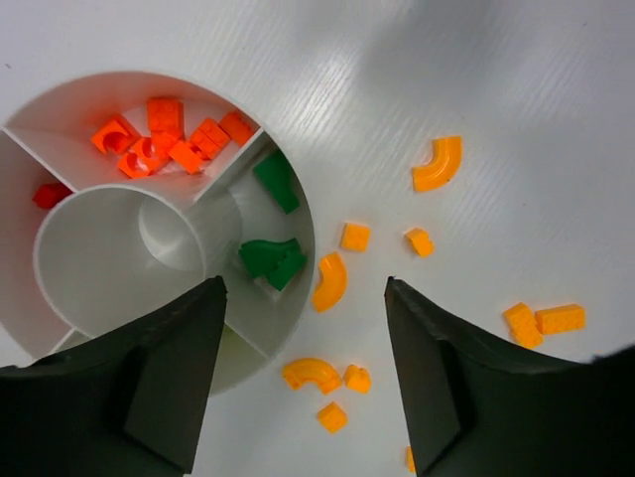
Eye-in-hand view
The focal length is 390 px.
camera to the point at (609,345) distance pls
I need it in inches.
11.6 in
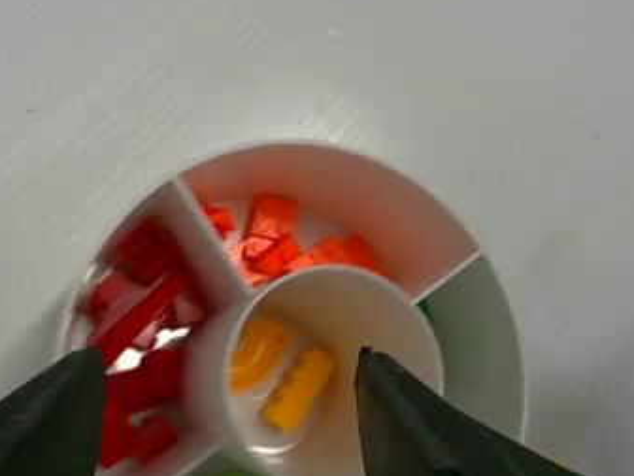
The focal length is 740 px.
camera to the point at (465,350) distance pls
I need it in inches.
10.5 in
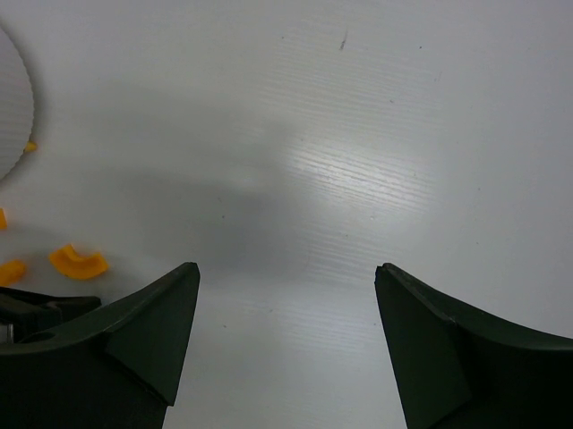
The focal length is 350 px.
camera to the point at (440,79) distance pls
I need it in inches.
10.8 in
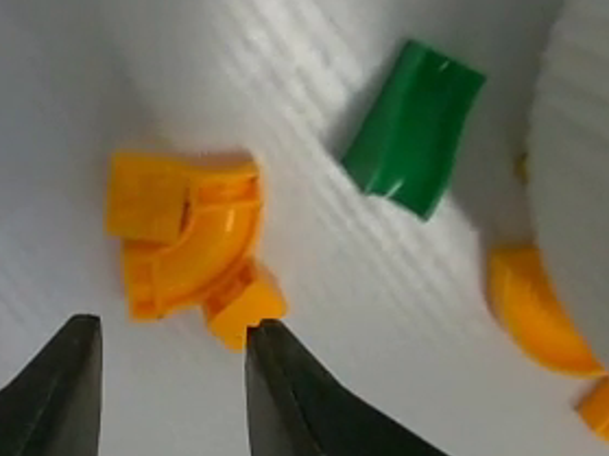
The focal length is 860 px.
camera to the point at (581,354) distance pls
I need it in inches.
8.4 in
